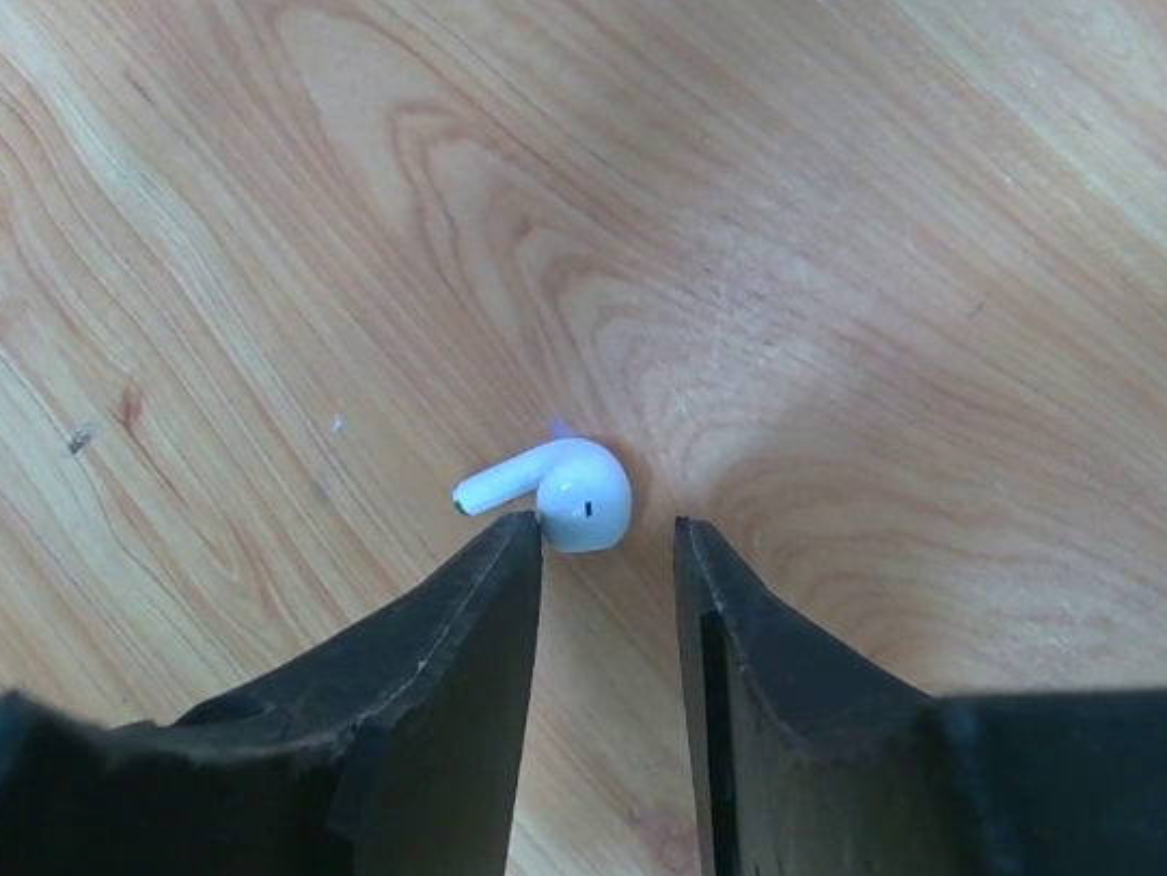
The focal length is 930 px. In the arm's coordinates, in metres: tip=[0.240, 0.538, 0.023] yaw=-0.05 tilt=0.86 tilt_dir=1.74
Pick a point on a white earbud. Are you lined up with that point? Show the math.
White earbud: at (572, 471)
Spot straight below the gripper: (617, 532)
Error right in the image ≈ -0.008 m
Error up in the image ≈ 0.011 m
Image right, in the arm's axes = (cos(yaw), sin(yaw)) = (cos(-0.05), sin(-0.05)) = (0.999, -0.050)
Image up, in the arm's axes = (-sin(yaw), cos(yaw)) = (0.050, 0.999)
Move = error right × image right + error up × image up = -0.008 × (0.999, -0.050) + 0.011 × (0.050, 0.999) = (-0.007, 0.011) m
Goal = tip + move = (0.240, 0.538) + (-0.007, 0.011) = (0.233, 0.549) m
Distance to move = √((-0.007)² + 0.011²) = 0.013 m
Lined up (within 0.02 m)? 0.013 < 0.02, so yes
